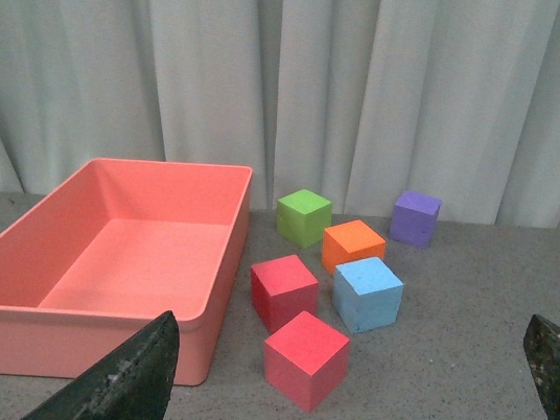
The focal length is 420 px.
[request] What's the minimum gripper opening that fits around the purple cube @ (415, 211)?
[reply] 65 mm
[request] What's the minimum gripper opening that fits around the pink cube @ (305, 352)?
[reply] 84 mm
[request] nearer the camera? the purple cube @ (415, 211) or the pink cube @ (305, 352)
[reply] The pink cube
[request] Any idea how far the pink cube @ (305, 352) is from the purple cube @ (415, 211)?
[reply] 333 mm
